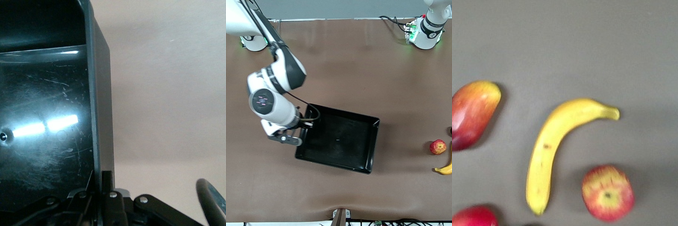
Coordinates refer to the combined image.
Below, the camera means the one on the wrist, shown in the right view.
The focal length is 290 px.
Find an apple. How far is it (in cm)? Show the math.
Location: (608, 193)
Opposite edges: (595, 168), (620, 218)
Apparent size = √((620 - 595)² + (218 - 168)²) = 56 px
True size ≈ 7.3 cm
Distance = focal length · true size / apparent size = 290 · 7.3 / 56 = 37.8 cm
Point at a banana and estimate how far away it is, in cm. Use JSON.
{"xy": [553, 151], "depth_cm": 40.4}
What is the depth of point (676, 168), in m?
0.415
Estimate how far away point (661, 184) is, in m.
0.420
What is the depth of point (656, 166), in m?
0.419
